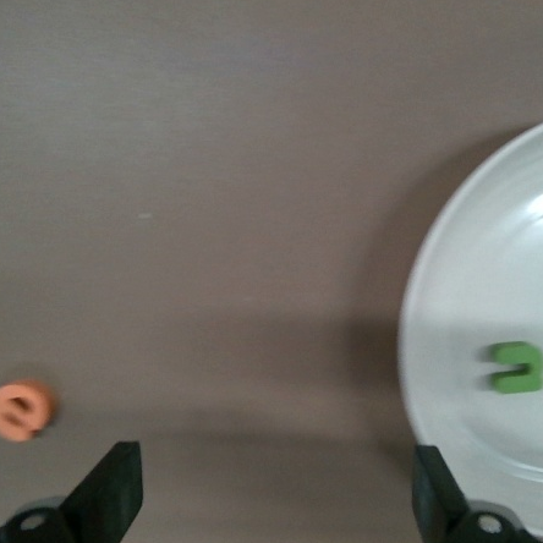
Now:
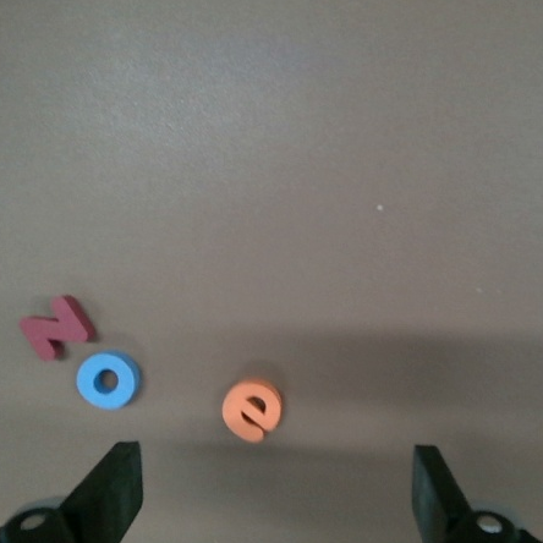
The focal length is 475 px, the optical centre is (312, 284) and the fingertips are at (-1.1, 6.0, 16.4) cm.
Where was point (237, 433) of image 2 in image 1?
[0, 433]
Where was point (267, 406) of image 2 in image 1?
[32, 406]
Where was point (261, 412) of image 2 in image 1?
[26, 412]
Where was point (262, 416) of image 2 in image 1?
[28, 416]
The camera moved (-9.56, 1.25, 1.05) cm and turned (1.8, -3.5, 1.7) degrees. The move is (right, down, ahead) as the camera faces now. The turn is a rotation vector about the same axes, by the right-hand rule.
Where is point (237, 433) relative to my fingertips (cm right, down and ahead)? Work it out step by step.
Match in image 1: (0, 433)
Lens distortion: small
With the camera's turn undone = (0, 433) rotated by (-1.8, 3.5, -1.7) degrees = (42, 452)
Disparity in x = 42 - 237 = -195 px
Pixels from centre = 42 - 312 = -270 px
Depth = (focal length * move right - pixels from centre * move ahead) / disparity = (475 * (-9.56) - (-270) * 1.05) / (-195) = (-4541 - (-283.5)) / (-195) = -4257.5 / (-195) = 21.8 cm
Right of the camera = (x - centre x) * depth / focal length = (237 - 312) * 21.8 / 475 = -3.4 cm
Down from the camera = (y - centre y) * depth / focal length = (433 - 284) * 21.8 / 475 = 6.8 cm
Offset = (right, down, depth) - fingertips = (-3.4, 6.8, 21.8) - (-1.1, 6.0, 16.4) = (-2.3, 0.8, 5.4) cm
Between the fingers? no
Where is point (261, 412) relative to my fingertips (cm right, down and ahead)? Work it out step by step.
Match in image 1: (26, 412)
Lens distortion: small
With the camera's turn undone = (26, 412) rotated by (-1.8, 3.5, -1.7) degrees = (66, 431)
Disparity in x = 66 - 261 = -195 px
Pixels from centre = 66 - 312 = -246 px
Depth = (focal length * move right - pixels from centre * move ahead) / disparity = (475 * (-9.56) - (-246) * 1.05) / (-195) = (-4541 - (-258.3)) / (-195) = -4282.7 / (-195) = 22.0 cm
Right of the camera = (x - centre x) * depth / focal length = (261 - 312) * 22.0 / 475 = -2.4 cm
Down from the camera = (y - centre y) * depth / focal length = (412 - 284) * 22.0 / 475 = 5.9 cm
Offset = (right, down, depth) - fingertips = (-2.4, 5.9, 22.0) - (-1.1, 6.0, 16.4) = (-1.3, -0.1, 5.6) cm
Between the fingers? no
